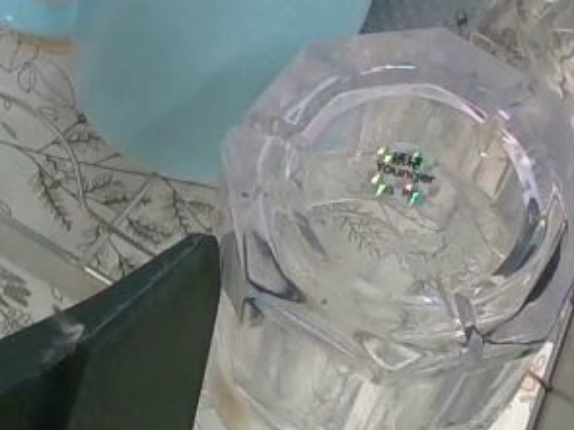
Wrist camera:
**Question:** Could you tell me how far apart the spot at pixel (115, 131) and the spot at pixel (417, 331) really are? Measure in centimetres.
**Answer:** 15.2 centimeters

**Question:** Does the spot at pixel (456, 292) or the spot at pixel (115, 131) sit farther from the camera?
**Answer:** the spot at pixel (115, 131)

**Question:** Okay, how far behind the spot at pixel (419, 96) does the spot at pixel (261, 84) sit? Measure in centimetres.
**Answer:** 7.9 centimeters

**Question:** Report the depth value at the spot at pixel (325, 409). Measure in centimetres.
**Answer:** 14.1 centimeters

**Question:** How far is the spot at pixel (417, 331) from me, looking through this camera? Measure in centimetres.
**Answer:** 12.2 centimeters

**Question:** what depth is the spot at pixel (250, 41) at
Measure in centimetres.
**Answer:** 19.7 centimeters

